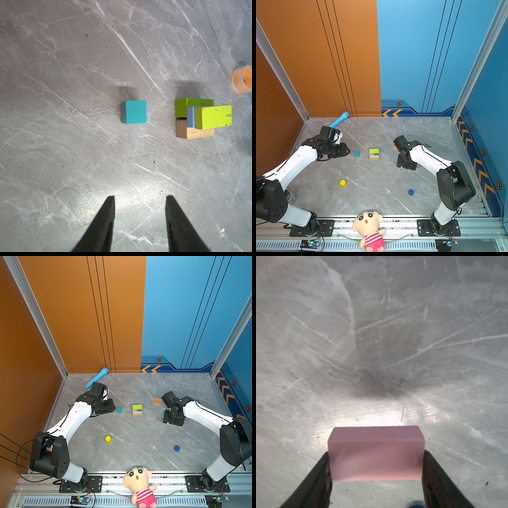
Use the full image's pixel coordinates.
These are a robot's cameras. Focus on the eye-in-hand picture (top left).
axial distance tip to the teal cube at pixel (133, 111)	117 millimetres
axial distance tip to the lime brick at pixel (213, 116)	125 millimetres
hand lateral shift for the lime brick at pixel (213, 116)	Right 109 millimetres
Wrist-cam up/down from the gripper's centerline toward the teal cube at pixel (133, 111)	Up
